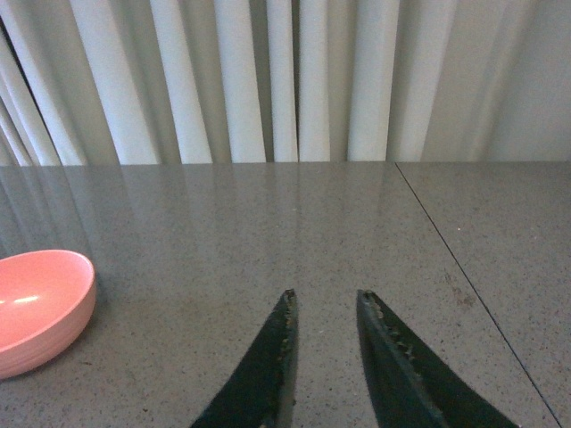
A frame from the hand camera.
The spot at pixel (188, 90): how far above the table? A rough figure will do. 135 mm
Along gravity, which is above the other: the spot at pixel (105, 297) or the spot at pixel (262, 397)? the spot at pixel (262, 397)
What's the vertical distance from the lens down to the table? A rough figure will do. 263 mm
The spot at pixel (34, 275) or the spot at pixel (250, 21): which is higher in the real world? the spot at pixel (250, 21)
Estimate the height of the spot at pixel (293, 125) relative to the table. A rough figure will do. 69 mm
